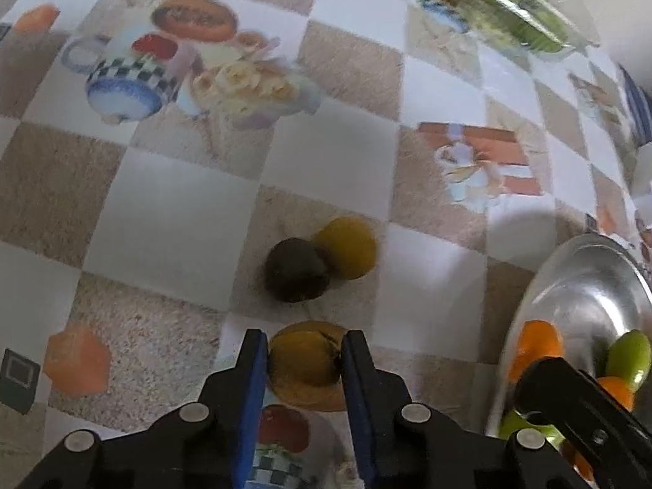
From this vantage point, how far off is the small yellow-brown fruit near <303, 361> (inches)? 4.6
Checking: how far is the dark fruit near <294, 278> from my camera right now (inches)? 5.8
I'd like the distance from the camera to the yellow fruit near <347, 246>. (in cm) 15.6
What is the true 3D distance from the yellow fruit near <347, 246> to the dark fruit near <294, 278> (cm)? 2.6
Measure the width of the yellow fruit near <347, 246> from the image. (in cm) 2.4
